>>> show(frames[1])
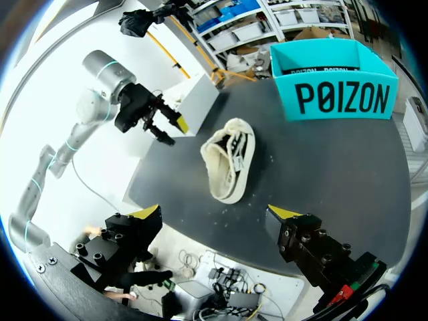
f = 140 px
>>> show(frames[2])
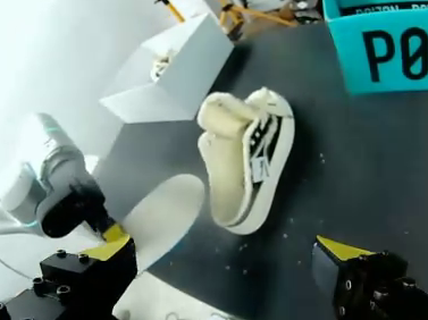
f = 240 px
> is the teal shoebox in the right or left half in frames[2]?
Right.
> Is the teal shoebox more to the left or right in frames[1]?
Right.
